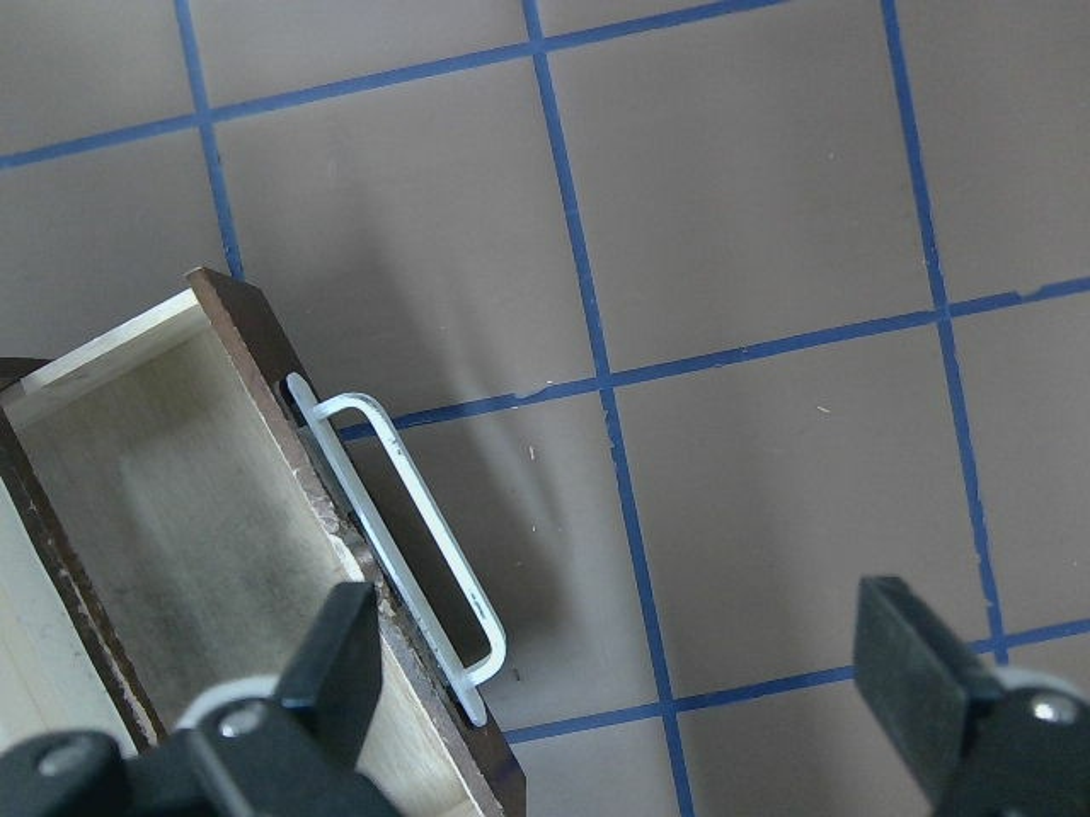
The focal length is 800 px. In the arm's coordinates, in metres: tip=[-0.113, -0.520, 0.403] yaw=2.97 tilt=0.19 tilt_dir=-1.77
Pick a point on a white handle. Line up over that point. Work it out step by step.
White handle: pixel (464, 676)
Spot straight below the gripper: (587, 451)
Offset right in the image ≈ -0.066 m
Offset up in the image ≈ -0.104 m
Image right, in the arm's axes = (cos(yaw), sin(yaw)) = (cos(2.97), sin(2.97)) = (-0.985, 0.171)
Image up, in the arm's axes = (-sin(yaw), cos(yaw)) = (-0.171, -0.985)
Move = offset right × image right + offset up × image up = -0.066 × (-0.985, 0.171) + (-0.104) × (-0.171, -0.985) = (0.083, 0.091) m
Goal = tip + move = (-0.113, -0.520) + (0.083, 0.091) = (-0.030, -0.429) m
Distance to move = √(0.083² + 0.091²) = 0.123 m
Lined up before moving (within 0.02 m)? 0.123 ≥ 0.02, so no
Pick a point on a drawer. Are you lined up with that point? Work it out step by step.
Drawer: pixel (176, 535)
Spot straight below the gripper: (587, 451)
Offset right in the image ≈ -0.244 m
Offset up in the image ≈ -0.039 m
Image right, in the arm's axes = (cos(yaw), sin(yaw)) = (cos(2.97), sin(2.97)) = (-0.985, 0.171)
Image up, in the arm's axes = (-sin(yaw), cos(yaw)) = (-0.171, -0.985)
Move = offset right × image right + offset up × image up = -0.244 × (-0.985, 0.171) + (-0.039) × (-0.171, -0.985) = (0.247, -0.003) m
Goal = tip + move = (-0.113, -0.520) + (0.247, -0.003) = (0.134, -0.523) m
Distance to move = √(0.247² + (-0.003)²) = 0.247 m
Lined up (within 0.02 m)? 0.247 ≥ 0.02, so no
